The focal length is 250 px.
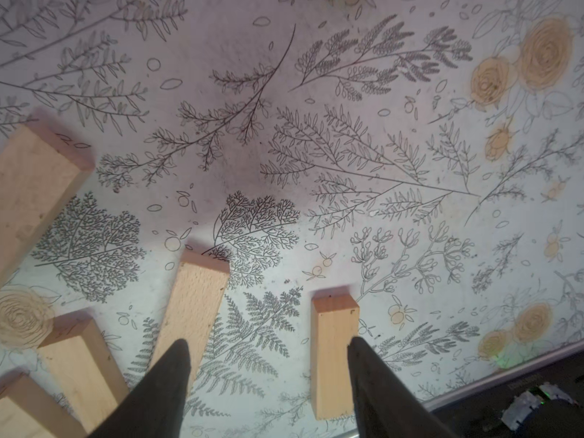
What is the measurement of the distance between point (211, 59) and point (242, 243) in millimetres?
99

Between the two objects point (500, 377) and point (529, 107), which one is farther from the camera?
point (500, 377)

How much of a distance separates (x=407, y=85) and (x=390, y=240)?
0.10 m

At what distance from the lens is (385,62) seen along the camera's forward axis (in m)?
0.15

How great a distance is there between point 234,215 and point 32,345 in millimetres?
146

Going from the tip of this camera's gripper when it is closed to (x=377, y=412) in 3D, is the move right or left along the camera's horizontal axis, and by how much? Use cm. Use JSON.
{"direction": "right", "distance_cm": 3.4}

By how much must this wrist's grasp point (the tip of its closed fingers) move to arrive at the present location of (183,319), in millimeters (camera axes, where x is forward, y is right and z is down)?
(49, -58, 8)

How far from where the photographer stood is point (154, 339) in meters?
0.16

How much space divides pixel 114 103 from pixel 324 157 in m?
0.12

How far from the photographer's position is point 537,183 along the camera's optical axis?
0.20m

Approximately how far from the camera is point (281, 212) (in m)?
0.16

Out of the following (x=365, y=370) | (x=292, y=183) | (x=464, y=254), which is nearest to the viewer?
(x=365, y=370)

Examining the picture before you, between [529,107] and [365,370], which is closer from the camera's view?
[365,370]

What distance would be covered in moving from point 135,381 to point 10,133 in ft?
0.52

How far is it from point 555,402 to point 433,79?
277mm

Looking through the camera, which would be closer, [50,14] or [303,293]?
[50,14]

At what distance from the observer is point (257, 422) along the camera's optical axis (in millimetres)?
200

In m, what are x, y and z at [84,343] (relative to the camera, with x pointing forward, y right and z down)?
(0.132, -0.120, 0.067)

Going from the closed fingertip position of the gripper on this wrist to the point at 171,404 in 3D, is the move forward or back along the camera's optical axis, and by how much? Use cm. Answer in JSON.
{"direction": "back", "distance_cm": 1.8}

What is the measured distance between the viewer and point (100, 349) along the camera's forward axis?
0.14m

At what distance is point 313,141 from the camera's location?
15.1cm

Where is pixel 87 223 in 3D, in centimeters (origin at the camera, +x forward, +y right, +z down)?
(12.9, -11.7, 0.2)

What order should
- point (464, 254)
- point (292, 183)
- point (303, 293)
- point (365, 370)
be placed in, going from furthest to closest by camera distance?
point (464, 254) > point (303, 293) > point (292, 183) > point (365, 370)

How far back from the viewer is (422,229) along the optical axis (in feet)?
0.62

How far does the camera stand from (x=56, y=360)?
0.13m

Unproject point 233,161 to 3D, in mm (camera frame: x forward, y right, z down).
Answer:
(142, -35, -32)

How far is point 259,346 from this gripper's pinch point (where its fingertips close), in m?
0.10
